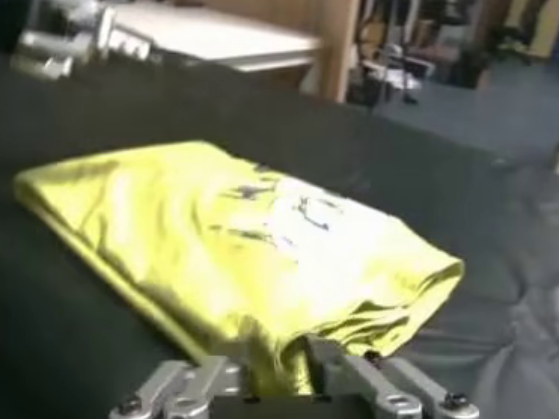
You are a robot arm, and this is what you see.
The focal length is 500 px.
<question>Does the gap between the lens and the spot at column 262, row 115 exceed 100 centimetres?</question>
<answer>no</answer>
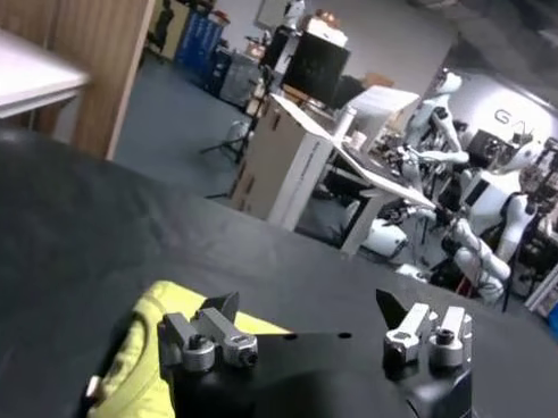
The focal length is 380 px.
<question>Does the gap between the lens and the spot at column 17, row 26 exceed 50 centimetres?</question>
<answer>yes</answer>
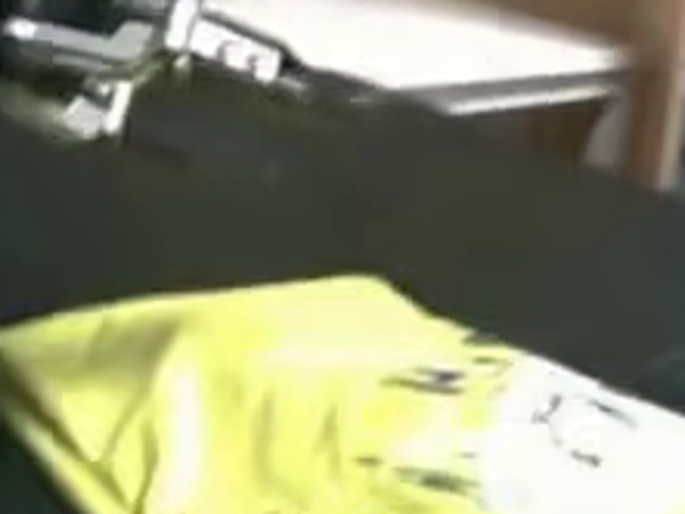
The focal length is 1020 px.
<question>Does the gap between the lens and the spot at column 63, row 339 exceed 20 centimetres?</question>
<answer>yes</answer>
